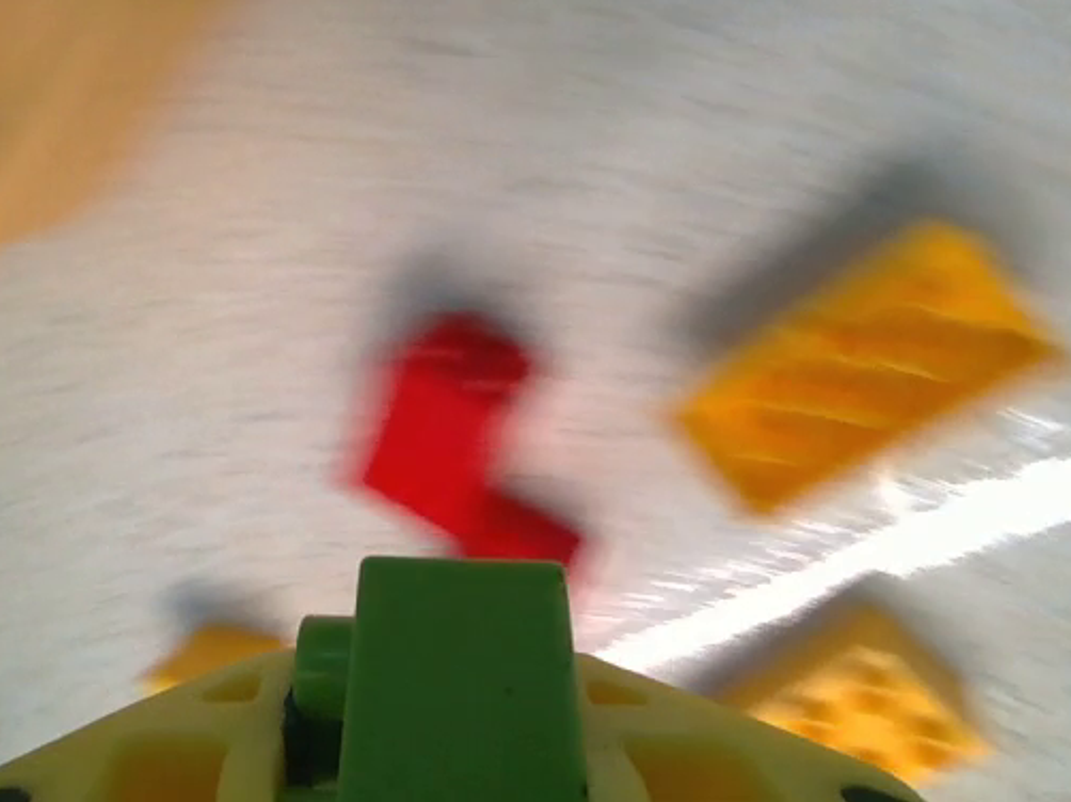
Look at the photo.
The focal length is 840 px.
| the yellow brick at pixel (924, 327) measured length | 6.1 cm |
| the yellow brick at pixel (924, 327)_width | 3.1 cm |
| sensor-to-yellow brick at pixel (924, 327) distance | 14.7 cm |
